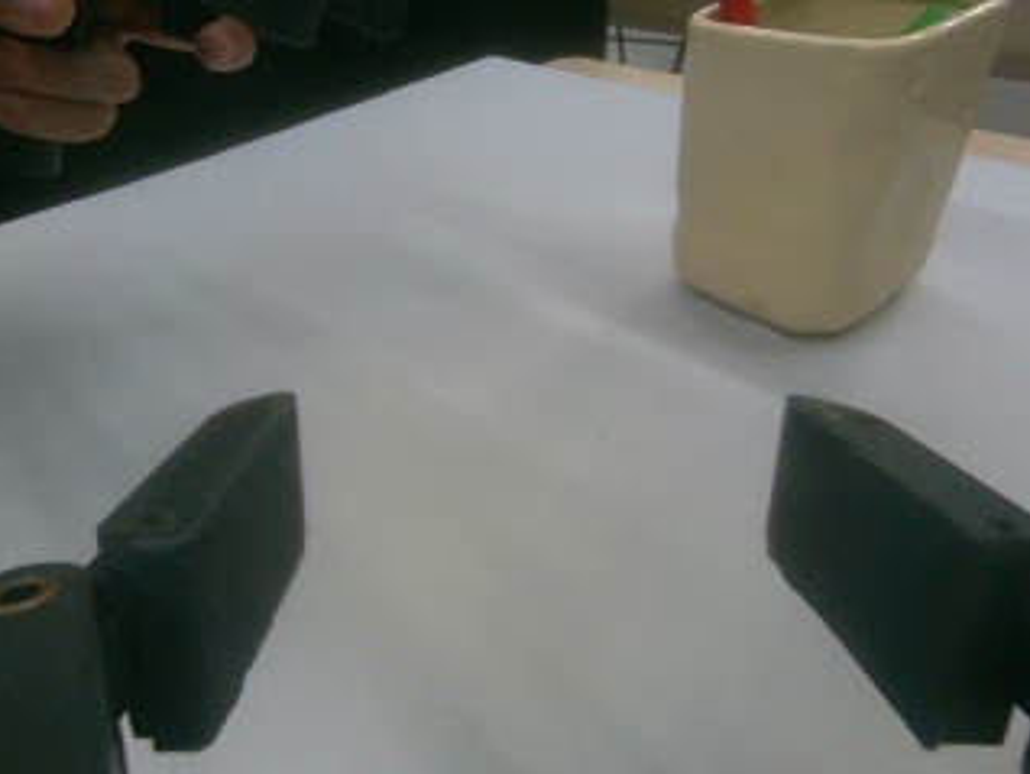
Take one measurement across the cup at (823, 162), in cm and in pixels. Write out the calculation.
Actual size ~ 9.8 cm
Endpoints: (682, 156), (957, 169)
Size in pixels = sqrt((957 - 682)**2 + (169 - 156)**2) = 275 px
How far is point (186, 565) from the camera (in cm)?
6.7
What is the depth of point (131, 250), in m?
0.40
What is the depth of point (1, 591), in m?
0.07
